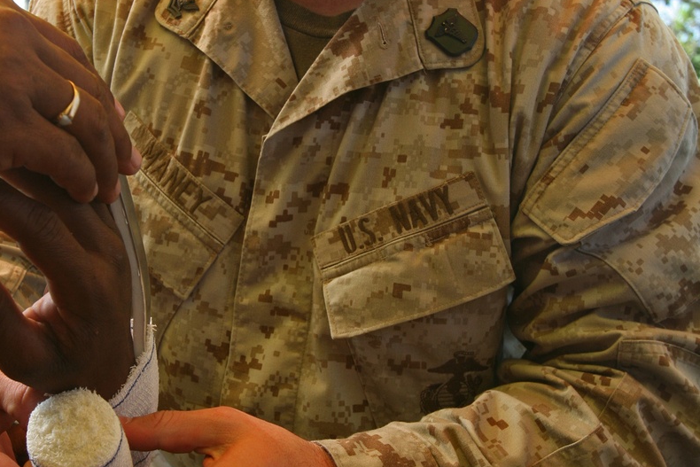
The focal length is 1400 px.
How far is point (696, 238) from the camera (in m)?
1.04
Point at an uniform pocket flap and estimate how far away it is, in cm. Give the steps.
Pixel: (412, 258)
Endpoints: (324, 292), (494, 226)
Apparent size = √((494 - 324)² + (292 - 226)²) = 182 px
Physical size ≈ 14.4 cm
Distance from the camera = focal length · physical size / apparent size = 1400 · 14.4 / 182 = 110.8 cm
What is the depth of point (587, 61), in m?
1.08
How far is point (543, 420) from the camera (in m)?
1.01
